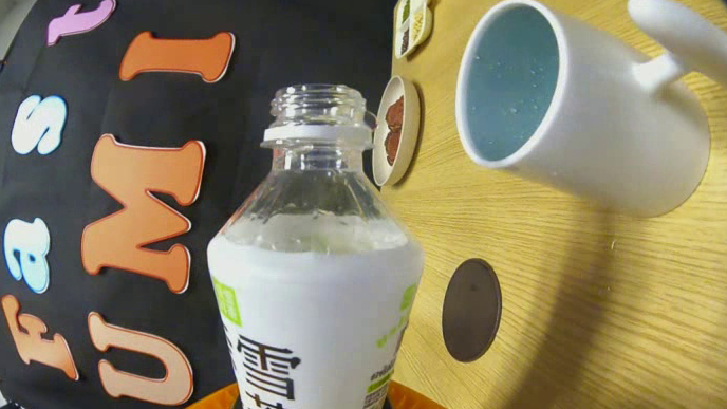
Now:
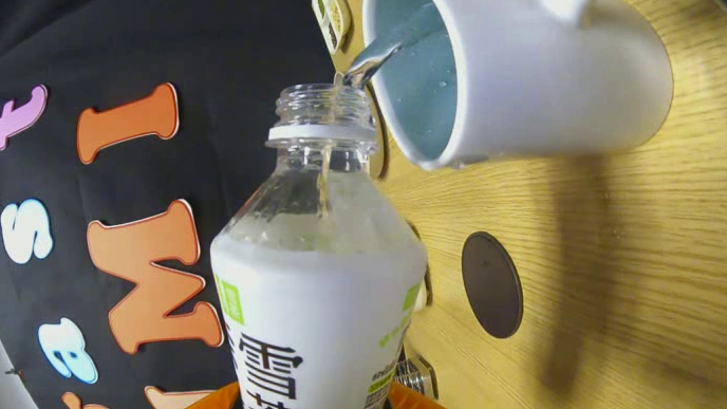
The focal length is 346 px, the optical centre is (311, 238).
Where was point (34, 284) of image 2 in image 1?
[23, 177]
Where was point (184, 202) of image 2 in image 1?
[201, 144]
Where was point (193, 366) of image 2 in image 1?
[147, 305]
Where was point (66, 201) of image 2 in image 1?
[88, 108]
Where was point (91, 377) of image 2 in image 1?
[40, 286]
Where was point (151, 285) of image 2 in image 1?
[137, 213]
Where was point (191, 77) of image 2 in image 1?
[254, 35]
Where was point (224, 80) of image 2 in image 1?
[289, 45]
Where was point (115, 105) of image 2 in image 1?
[173, 37]
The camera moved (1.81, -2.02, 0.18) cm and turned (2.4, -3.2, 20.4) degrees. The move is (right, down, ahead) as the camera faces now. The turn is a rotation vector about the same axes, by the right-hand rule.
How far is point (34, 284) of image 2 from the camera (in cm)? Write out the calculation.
Match in image 1: (23, 177)
Lens distortion: too large to triangulate
Depth ≈ 74.7 cm
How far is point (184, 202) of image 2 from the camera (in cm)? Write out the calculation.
Match in image 1: (201, 144)
Lens distortion: too large to triangulate
Depth ≈ 69.7 cm
